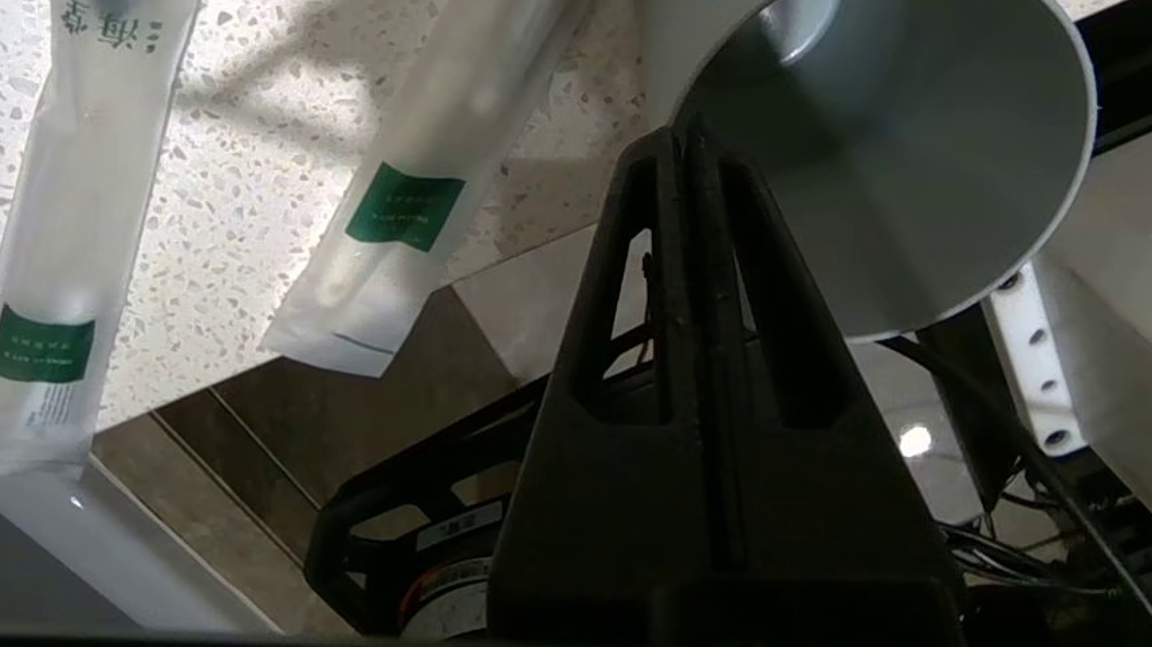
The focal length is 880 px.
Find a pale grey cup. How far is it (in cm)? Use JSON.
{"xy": [875, 58], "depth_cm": 20.9}
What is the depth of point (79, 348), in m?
0.277
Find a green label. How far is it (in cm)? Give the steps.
Pixel: (404, 208)
Edge pixels: (364, 200), (445, 218)
Size in pixels = sqrt((445 - 364)**2 + (218 - 200)**2) = 83 px
Real size ~ 2.6 cm
Distance from the camera = focal length * real size / size in pixels = 880 * 2.6 / 83 = 27.6 cm
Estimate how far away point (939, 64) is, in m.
0.183
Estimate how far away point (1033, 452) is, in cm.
38.5
